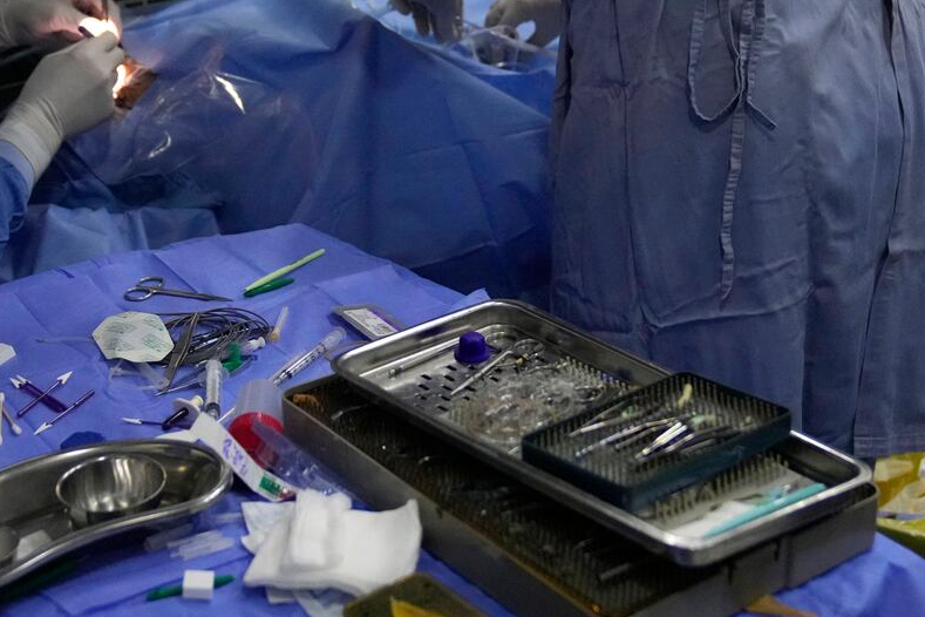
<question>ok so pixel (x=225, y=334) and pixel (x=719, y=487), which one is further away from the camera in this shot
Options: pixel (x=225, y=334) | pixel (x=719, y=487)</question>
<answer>pixel (x=225, y=334)</answer>
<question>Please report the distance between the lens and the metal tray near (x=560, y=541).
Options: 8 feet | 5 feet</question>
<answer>5 feet</answer>
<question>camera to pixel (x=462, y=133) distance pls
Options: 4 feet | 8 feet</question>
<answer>8 feet</answer>
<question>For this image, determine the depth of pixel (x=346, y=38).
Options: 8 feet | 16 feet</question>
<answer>8 feet</answer>
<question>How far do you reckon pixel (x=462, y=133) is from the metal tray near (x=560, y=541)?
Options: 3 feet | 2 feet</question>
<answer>3 feet</answer>
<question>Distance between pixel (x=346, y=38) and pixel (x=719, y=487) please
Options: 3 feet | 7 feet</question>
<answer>3 feet</answer>
